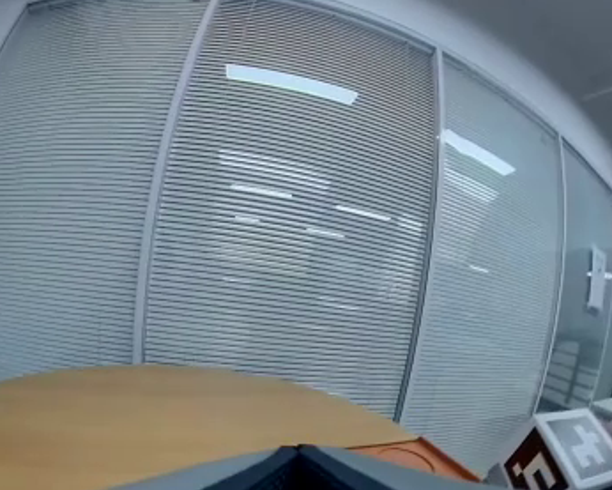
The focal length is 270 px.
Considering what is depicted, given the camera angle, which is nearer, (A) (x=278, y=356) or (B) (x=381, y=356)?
(A) (x=278, y=356)

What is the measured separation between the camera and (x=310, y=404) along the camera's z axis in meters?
0.589

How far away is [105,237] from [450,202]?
54.99 inches

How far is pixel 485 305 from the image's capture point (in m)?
1.143

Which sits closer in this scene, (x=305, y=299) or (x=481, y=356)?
(x=305, y=299)

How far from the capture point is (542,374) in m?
1.212

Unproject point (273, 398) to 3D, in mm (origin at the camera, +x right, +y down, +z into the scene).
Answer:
(-84, 382, 589)

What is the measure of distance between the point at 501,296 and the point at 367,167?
929mm

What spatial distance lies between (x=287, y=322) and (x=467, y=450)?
4.100 ft

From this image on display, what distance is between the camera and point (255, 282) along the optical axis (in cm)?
93.1

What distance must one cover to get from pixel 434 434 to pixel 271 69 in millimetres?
1784

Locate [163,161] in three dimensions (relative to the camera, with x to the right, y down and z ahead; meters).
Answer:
(-0.498, -0.314, 0.909)

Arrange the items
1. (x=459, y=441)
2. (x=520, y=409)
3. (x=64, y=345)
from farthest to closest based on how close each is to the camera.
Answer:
(x=520, y=409) > (x=459, y=441) > (x=64, y=345)

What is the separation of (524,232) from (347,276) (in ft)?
3.599

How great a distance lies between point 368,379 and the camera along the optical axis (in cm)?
97.4

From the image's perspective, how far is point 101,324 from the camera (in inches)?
30.91

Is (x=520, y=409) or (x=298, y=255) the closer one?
(x=298, y=255)

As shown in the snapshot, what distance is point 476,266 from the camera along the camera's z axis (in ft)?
3.785

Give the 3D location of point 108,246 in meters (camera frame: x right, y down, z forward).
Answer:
(-0.690, -0.026, 0.833)

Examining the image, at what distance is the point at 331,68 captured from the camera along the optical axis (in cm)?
112.2

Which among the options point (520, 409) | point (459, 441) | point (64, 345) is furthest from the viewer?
point (520, 409)

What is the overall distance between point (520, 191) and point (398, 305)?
1029 millimetres

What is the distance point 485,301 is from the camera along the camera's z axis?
1145 millimetres
